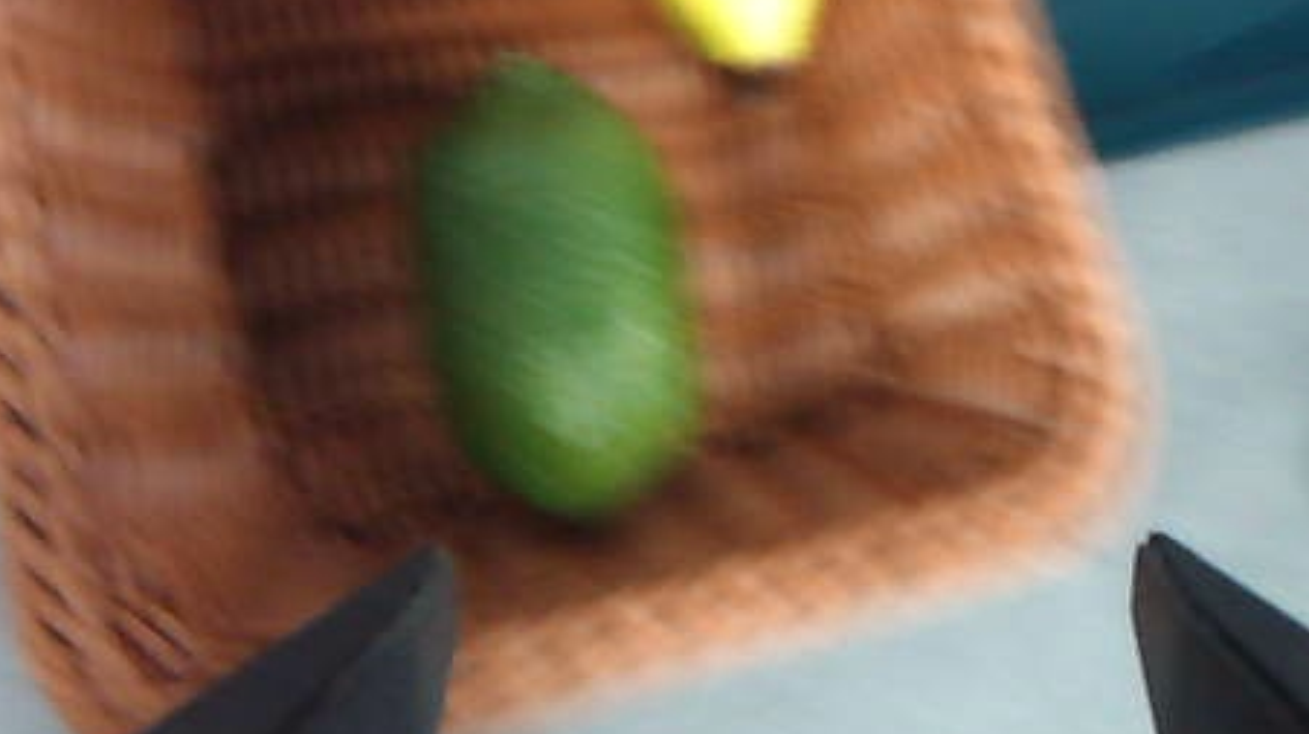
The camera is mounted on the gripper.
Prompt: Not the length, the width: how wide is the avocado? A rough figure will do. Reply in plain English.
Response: About 2 in, judging by the image.

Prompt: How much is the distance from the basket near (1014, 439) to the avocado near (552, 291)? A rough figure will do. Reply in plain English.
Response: I'd say 4 in.

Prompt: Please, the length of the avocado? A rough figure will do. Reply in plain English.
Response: About 3 in.

